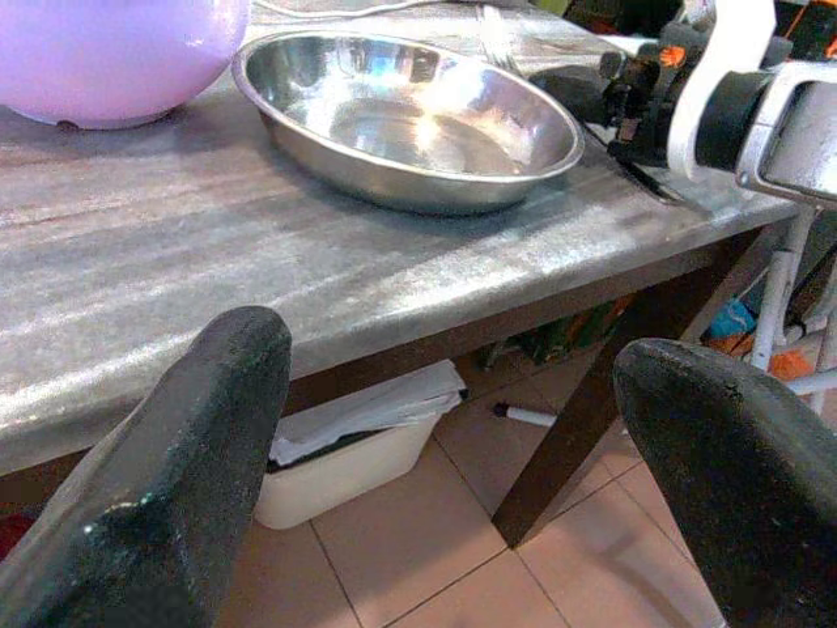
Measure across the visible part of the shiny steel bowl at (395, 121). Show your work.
True size ≈ 14.5 cm
Opposite edges: (237, 82), (571, 166)
Apparent size = √((571 - 237)² + (166 - 82)²) = 344 px
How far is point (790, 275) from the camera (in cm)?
72.8
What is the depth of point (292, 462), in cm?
67.1
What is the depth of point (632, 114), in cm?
30.3
